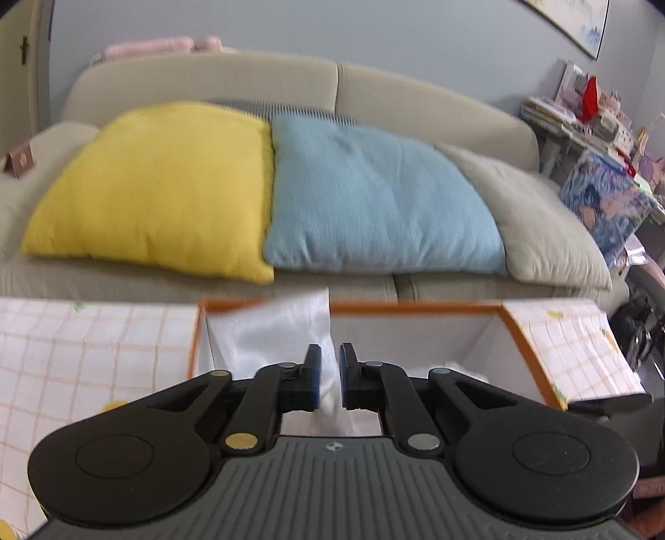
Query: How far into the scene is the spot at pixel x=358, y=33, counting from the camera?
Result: 877 millimeters
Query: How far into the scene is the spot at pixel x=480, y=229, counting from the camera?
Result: 473 millimeters
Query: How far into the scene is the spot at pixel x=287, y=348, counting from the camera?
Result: 225 millimeters
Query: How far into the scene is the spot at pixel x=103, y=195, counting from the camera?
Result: 326 millimeters
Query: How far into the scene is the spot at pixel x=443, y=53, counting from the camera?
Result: 957 millimeters
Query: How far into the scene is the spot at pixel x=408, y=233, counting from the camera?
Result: 418 millimeters
